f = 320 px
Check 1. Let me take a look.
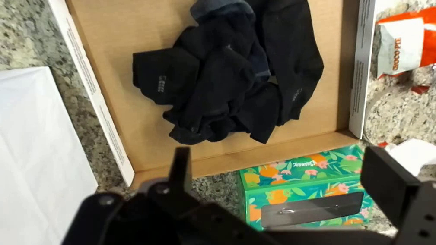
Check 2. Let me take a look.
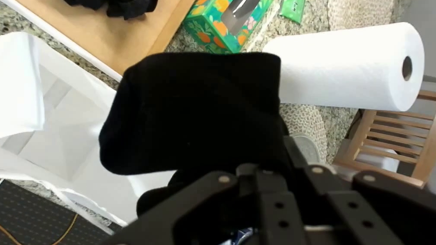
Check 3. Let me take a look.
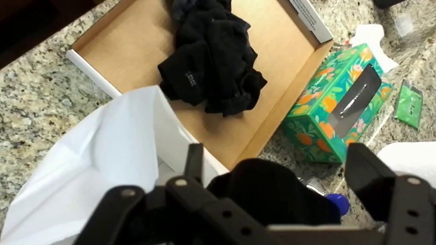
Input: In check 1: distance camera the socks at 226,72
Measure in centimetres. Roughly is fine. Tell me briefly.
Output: 43 cm, roughly.
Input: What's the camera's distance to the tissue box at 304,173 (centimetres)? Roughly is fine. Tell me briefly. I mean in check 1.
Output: Close to 52 cm.
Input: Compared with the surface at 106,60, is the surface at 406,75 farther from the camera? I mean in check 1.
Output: yep
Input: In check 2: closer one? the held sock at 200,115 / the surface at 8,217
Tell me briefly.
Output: That's the held sock at 200,115.
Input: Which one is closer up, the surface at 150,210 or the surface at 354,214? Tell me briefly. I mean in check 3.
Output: The surface at 150,210 is closer to the camera.
